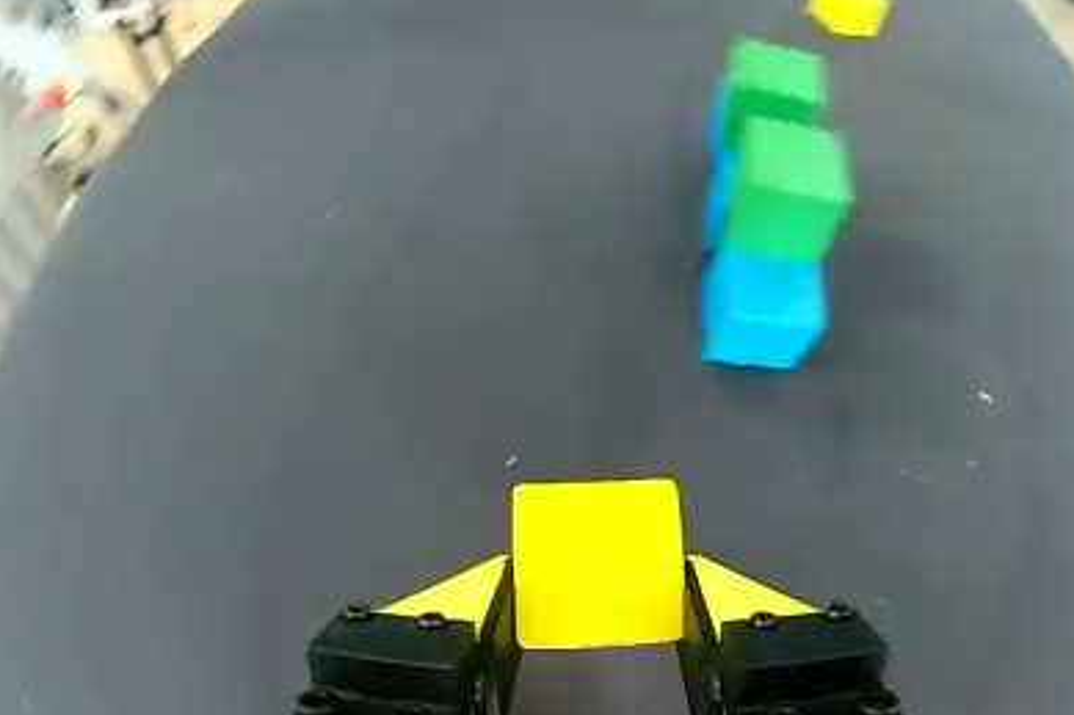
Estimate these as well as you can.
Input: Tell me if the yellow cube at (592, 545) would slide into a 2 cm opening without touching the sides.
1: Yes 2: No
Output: 2
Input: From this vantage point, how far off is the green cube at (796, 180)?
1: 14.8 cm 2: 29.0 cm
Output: 1
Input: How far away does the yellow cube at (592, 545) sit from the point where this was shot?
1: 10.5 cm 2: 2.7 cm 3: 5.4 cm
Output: 1
